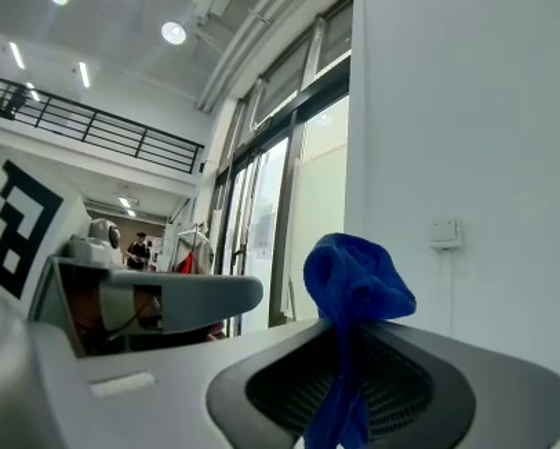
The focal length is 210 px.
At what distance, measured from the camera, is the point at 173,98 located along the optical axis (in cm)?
488.8

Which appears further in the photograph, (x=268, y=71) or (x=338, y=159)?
(x=268, y=71)

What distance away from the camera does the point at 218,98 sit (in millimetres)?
4814

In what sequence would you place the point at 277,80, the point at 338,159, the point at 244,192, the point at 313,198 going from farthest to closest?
the point at 277,80
the point at 244,192
the point at 313,198
the point at 338,159

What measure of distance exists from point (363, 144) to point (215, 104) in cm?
546.2

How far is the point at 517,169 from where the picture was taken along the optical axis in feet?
0.898

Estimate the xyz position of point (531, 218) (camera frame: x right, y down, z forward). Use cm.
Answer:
(54.2, -0.6, 24.2)

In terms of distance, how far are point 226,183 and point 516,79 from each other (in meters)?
3.532

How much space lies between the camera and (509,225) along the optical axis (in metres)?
0.288

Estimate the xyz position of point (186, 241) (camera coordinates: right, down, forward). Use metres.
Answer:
(-1.311, 0.232, 2.984)

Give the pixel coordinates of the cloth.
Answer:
(353, 296)

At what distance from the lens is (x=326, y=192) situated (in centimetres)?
138.9

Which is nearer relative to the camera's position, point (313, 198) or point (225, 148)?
point (313, 198)

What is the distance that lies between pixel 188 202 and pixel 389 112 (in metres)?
4.901

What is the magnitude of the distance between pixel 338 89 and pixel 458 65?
1.191m

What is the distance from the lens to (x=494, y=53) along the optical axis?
0.298 m

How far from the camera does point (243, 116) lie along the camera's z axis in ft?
12.795

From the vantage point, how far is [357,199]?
0.701 m
